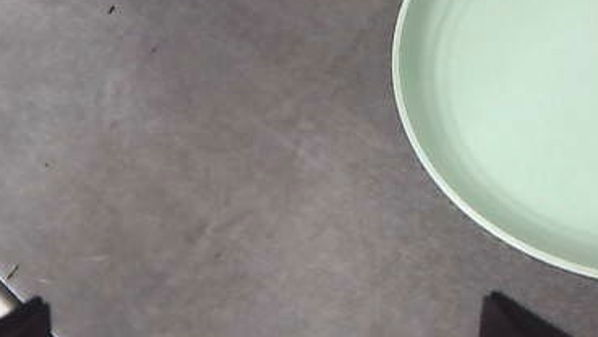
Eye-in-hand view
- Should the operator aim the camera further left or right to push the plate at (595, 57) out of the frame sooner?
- left
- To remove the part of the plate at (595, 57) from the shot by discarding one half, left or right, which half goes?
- right
